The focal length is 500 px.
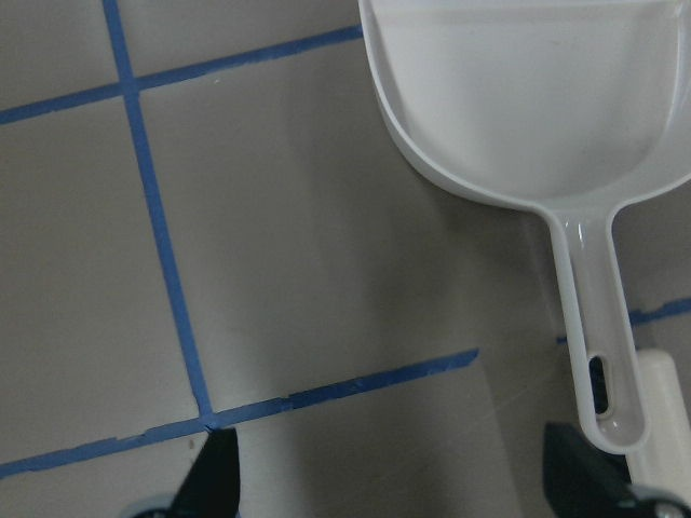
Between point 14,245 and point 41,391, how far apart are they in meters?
0.101

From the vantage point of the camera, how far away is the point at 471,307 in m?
0.338

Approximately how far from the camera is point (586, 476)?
12.0cm

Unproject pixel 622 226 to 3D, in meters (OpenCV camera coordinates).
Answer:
(0.186, -0.024, 0.341)

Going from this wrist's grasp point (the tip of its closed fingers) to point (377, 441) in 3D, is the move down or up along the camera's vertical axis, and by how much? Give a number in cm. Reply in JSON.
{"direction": "down", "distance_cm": 6.3}

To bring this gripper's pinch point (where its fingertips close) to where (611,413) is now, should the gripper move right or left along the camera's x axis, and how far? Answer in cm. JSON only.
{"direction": "right", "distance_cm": 11.9}

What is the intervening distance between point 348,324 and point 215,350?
91mm

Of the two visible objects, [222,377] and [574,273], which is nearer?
[574,273]

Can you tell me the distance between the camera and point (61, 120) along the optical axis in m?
0.347

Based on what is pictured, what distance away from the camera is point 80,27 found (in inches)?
13.83

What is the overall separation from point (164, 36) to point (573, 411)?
38.1cm

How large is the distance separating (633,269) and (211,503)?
1.049ft

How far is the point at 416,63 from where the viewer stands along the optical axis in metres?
0.345

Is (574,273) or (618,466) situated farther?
(618,466)

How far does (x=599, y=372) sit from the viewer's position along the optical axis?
0.259 metres

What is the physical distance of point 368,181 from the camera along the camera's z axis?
13.51 inches

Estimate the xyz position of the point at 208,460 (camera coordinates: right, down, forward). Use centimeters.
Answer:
(-3.5, 5.0, 12.5)

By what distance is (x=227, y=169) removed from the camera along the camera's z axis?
1.130 feet

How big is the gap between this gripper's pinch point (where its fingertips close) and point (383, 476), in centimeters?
19.3

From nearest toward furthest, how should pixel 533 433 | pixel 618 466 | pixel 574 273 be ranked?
pixel 574 273
pixel 618 466
pixel 533 433

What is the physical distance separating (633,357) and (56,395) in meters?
0.353

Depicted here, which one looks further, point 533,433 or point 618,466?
point 533,433

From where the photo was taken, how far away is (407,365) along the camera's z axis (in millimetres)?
336

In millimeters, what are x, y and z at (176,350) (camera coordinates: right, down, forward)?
(-116, 60, 338)

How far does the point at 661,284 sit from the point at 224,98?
0.325 m

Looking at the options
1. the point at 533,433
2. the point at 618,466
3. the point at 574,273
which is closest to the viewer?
the point at 574,273

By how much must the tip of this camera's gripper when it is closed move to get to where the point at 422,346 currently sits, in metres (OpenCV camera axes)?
(0.037, 0.000, 0.177)
